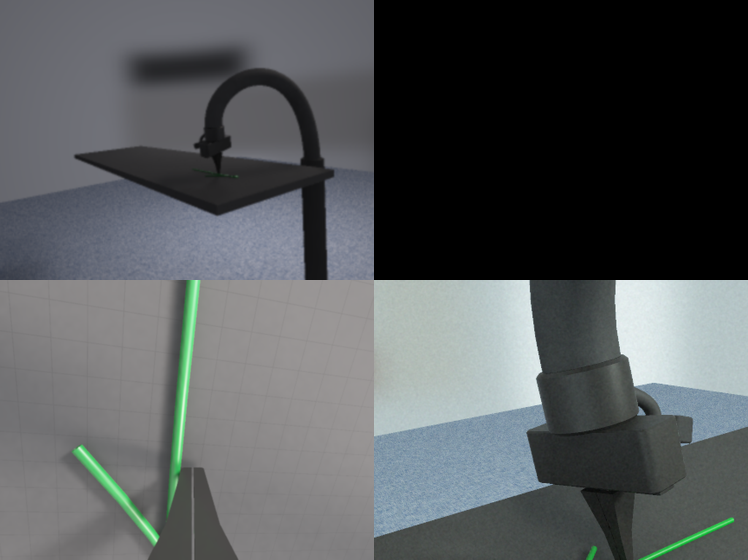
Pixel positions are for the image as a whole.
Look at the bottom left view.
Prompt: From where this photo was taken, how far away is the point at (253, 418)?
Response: 11.3 cm.

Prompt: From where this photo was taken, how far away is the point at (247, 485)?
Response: 12.4 cm.

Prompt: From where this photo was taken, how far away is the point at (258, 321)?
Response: 9.9 cm.

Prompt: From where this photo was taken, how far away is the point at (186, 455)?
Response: 11.3 cm.

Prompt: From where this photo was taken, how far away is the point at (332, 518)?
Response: 14.1 cm.

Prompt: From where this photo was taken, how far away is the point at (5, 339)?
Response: 8.8 cm.

